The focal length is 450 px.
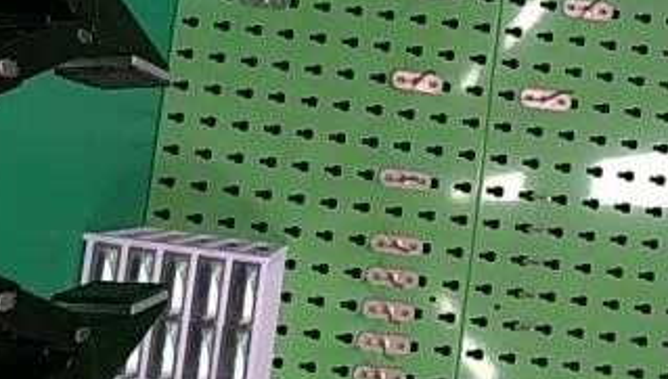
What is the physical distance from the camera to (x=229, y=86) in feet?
2.295

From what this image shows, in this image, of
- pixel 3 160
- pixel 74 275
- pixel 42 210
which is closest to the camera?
pixel 3 160

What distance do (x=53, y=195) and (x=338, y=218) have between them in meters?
0.363

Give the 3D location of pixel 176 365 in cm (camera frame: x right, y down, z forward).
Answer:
(-18.3, 20.6, 54.2)

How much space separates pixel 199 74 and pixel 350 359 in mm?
491

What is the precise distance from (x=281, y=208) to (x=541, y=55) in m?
0.465

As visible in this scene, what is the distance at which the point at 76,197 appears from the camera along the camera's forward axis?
0.529 meters

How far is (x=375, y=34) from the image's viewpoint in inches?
27.22

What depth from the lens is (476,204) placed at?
2.227 ft

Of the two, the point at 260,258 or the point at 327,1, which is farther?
the point at 327,1

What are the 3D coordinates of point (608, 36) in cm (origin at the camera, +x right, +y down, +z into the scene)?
(42.8, -23.9, 67.4)

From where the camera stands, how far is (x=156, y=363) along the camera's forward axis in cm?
54.6

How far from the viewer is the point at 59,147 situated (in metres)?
0.493

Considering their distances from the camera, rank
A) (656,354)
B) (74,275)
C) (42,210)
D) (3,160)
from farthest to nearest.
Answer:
(656,354)
(74,275)
(42,210)
(3,160)

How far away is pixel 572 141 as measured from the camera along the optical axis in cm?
67.3

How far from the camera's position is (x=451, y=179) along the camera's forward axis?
0.681 meters

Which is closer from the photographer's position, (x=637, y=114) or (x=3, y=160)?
(x=3, y=160)

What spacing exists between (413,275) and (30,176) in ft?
1.624

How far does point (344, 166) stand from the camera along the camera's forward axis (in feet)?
2.258

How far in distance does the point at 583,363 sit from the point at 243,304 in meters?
0.518

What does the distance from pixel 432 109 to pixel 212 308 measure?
16.48 inches

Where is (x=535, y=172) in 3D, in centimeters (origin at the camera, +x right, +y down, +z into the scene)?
(30.9, -2.6, 67.4)

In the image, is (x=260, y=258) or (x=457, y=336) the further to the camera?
(x=457, y=336)
